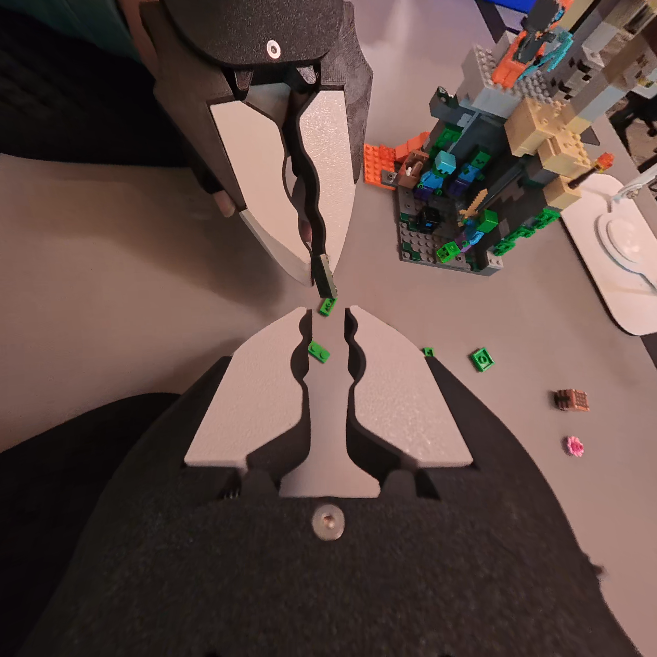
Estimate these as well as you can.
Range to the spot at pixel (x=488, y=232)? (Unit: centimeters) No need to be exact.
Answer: About 26 cm
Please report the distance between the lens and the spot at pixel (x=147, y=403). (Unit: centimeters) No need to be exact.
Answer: About 15 cm
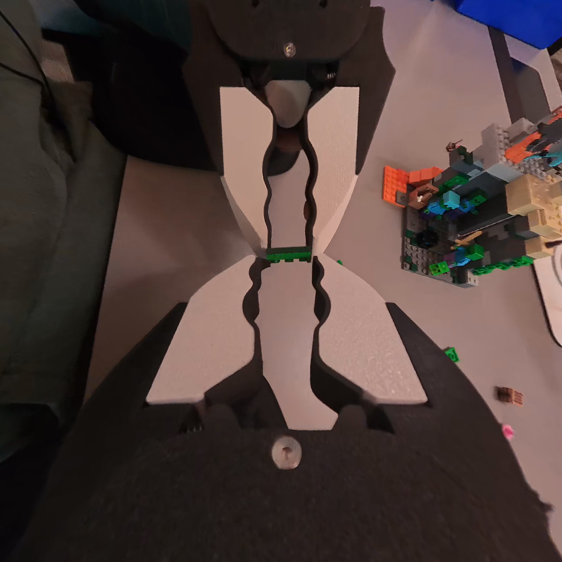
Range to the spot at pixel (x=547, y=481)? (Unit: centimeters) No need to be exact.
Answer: About 28 cm
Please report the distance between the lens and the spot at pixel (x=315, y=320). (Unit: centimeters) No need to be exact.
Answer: About 24 cm
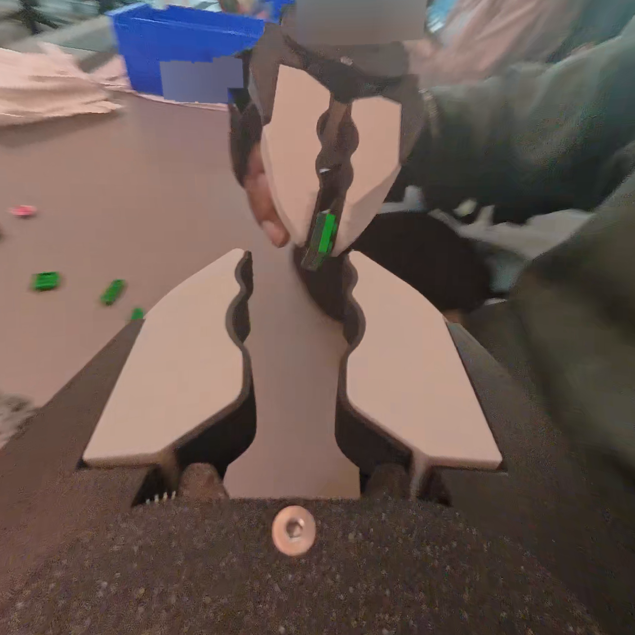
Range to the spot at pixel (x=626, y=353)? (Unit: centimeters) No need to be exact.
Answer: About 22 cm
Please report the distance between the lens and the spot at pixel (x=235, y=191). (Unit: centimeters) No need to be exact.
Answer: About 39 cm
